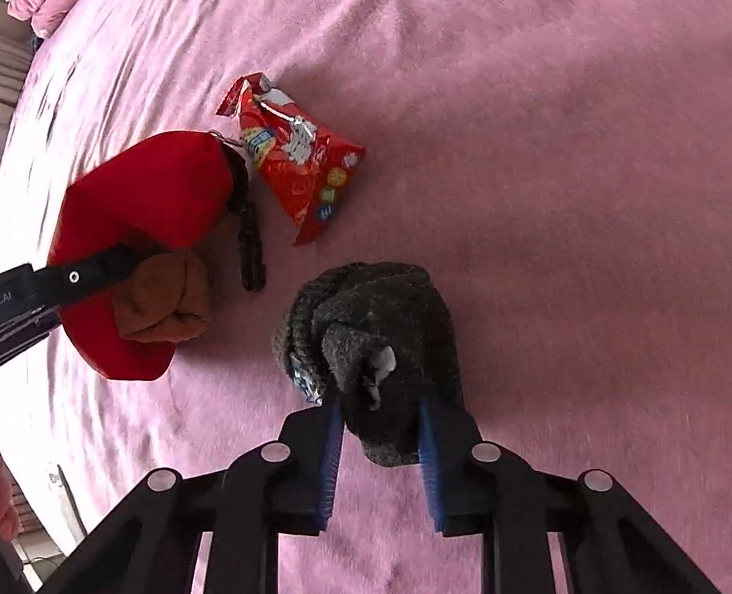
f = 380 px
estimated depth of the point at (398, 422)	0.108 m
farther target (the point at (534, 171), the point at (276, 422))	the point at (276, 422)
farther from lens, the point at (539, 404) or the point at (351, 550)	the point at (351, 550)
